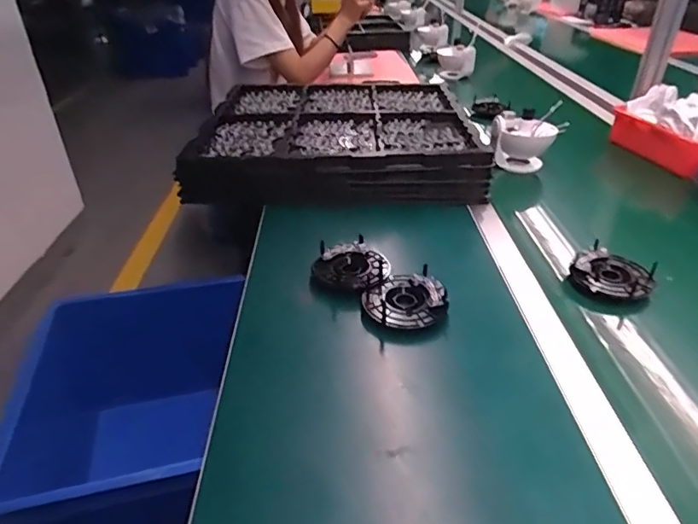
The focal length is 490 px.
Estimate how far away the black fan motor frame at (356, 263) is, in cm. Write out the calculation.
Edges: (311, 266), (391, 266)
Physical span ≈ 10.9 cm
Span in pixels = 391 - 311 = 80 px
Distance = focal length · physical span / span in pixels = 490 · 10.9 / 80 = 66.8 cm
